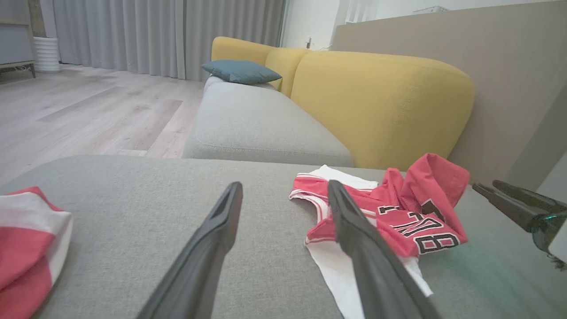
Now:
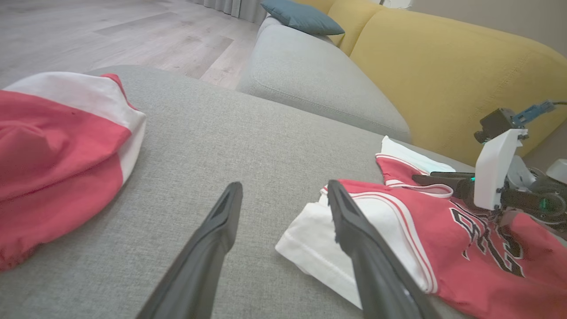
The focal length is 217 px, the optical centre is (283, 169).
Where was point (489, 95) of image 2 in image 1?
[401, 110]
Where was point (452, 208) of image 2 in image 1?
hidden
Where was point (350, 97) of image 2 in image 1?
[289, 137]
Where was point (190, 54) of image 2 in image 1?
[140, 123]
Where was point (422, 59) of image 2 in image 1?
[345, 89]
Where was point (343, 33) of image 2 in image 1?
[280, 77]
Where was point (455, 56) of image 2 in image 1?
[368, 83]
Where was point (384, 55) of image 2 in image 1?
[317, 91]
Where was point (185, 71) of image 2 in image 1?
[136, 141]
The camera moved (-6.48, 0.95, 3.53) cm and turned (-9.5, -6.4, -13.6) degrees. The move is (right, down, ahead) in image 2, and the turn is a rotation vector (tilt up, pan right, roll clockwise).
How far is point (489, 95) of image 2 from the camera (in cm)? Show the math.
In image 1: (401, 110)
Lens distortion: too large to triangulate
Depth by eye ≈ 54.1 cm
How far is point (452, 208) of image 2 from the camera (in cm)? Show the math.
In image 1: hidden, so can't triangulate
Depth by eye ≈ 23.6 cm
